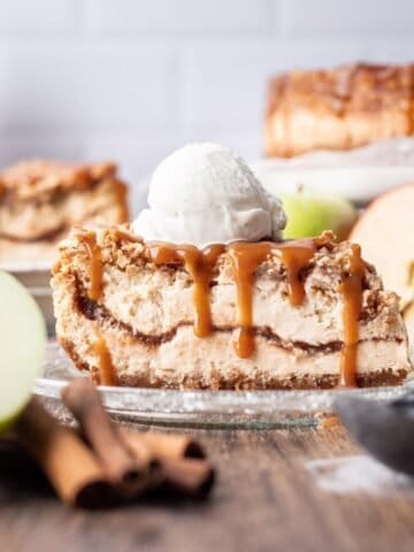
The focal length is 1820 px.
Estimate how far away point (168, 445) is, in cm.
52.9
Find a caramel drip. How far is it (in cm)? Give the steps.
Position in the image: (351, 316)
Edges: (347, 385), (355, 244)
Span in the image = √((355 − 347)² + (385 − 244)²) = 141 px
Actual span ≈ 4.9 cm
Depth = focal length × actual span / span in the image = 1820 × 4.9 / 141 = 63.2 cm
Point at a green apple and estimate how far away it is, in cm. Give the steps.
Position in the image: (317, 215)
Edges: (285, 212), (357, 216)
Span in the image = √((357 − 285)² + (216 − 212)²) = 72 px
Actual span ≈ 3.3 cm
Depth = focal length × actual span / span in the image = 1820 × 3.3 / 72 = 83.4 cm
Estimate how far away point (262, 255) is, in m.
0.63
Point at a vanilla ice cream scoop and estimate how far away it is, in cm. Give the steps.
Position in the image: (208, 200)
Edges: (148, 194), (282, 208)
Span in the image = √((282 − 148)² + (208 − 194)²) = 135 px
Actual span ≈ 4.8 cm
Depth = focal length × actual span / span in the image = 1820 × 4.8 / 135 = 64.7 cm
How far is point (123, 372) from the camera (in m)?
0.65
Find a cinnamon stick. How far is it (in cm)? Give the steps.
Position in the image: (64, 459)
Edges: (23, 412), (104, 505)
Span in the image = √((104 − 23)² + (505 − 412)²) = 123 px
Actual span ≈ 3.5 cm
Depth = focal length × actual span / span in the image = 1820 × 3.5 / 123 = 51.8 cm
